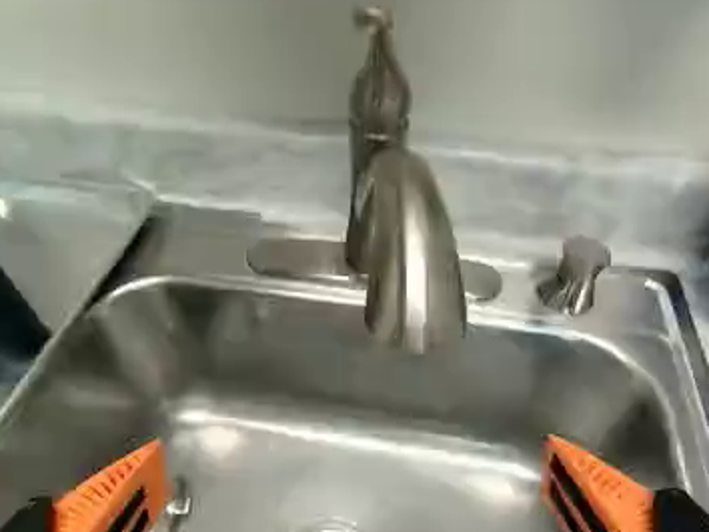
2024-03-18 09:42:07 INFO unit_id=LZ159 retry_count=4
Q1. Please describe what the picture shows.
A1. The picture shows a metal sink with a faucet above it, viewed between two orange gripper fingers.

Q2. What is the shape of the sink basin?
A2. The sink basin is roughly rectangular with rounded corners.

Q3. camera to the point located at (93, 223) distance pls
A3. 21.7 in

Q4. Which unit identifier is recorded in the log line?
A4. The identifier is LZ159.

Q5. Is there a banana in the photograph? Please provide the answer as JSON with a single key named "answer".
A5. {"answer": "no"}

